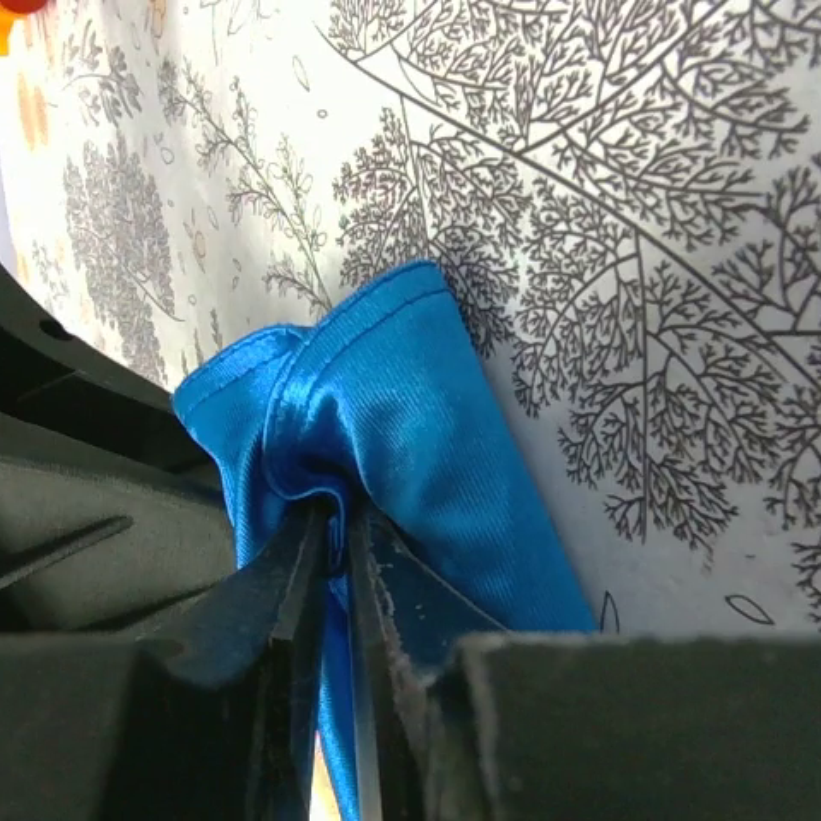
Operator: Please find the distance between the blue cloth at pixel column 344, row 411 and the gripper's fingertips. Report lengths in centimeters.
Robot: 3.8 centimeters.
